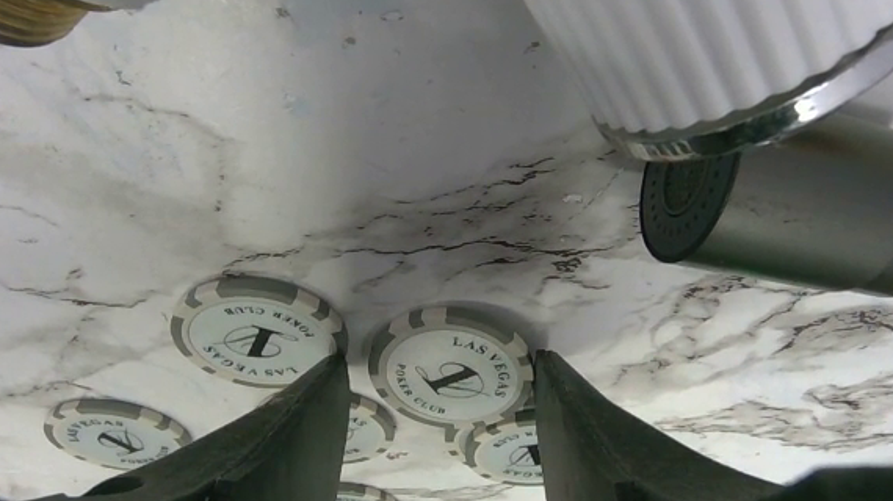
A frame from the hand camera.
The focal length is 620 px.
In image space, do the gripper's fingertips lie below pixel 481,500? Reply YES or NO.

NO.

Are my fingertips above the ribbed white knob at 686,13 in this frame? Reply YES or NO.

NO.

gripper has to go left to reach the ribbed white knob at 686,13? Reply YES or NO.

NO.

